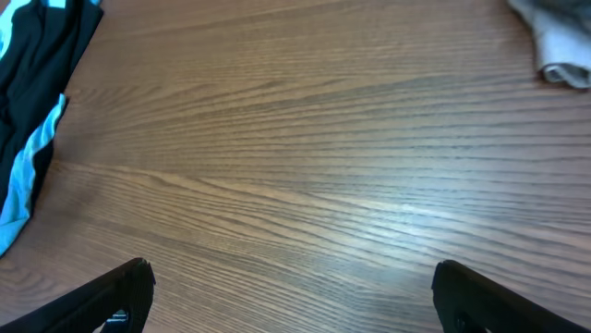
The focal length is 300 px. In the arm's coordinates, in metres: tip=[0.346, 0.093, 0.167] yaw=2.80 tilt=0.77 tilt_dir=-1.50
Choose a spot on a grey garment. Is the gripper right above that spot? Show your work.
Grey garment: at (557, 18)
Going straight down, the gripper lands at: (369, 258)
Gap right in the image ≈ 0.148 m
Gap up in the image ≈ 0.168 m
Image right, in the arm's axes = (cos(yaw), sin(yaw)) = (cos(2.80), sin(2.80)) = (-0.942, 0.335)
Image up, in the arm's axes = (-sin(yaw), cos(yaw)) = (-0.335, -0.942)
Move = gap right × image right + gap up × image up = 0.148 × (-0.942, 0.335) + 0.168 × (-0.335, -0.942) = (-0.196, -0.109) m
New position = tip + move = (0.346, 0.093) + (-0.196, -0.109) = (0.150, -0.016) m
Length of the move = √((-0.196)² + (-0.109)²) = 0.224 m
Lined up (within 0.02 m)? 0.224 ≥ 0.02, so no
